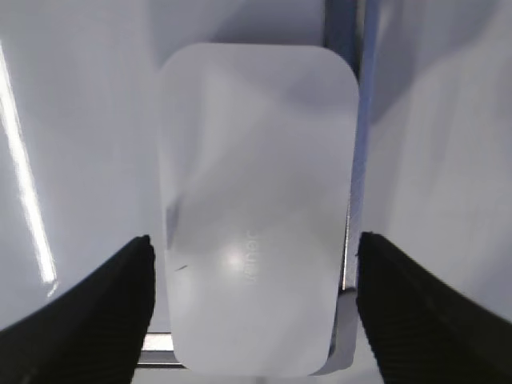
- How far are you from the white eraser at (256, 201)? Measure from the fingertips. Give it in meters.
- 0.019 m
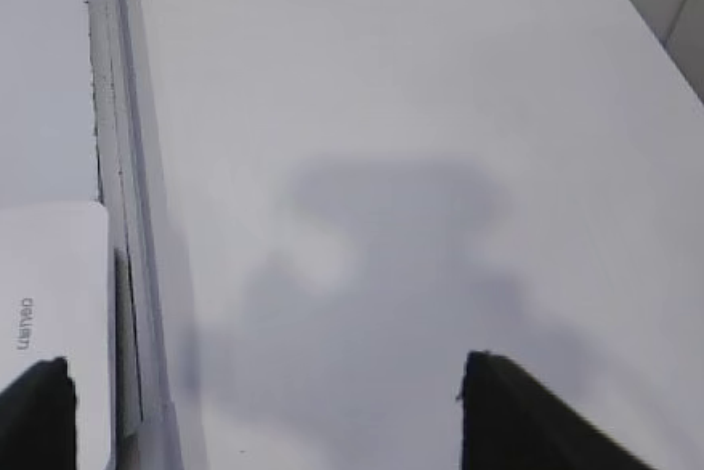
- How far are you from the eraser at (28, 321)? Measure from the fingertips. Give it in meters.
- 0.207 m
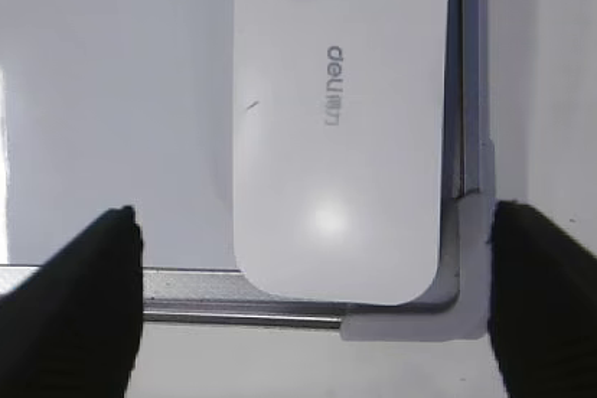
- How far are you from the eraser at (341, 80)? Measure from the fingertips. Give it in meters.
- 0.087 m
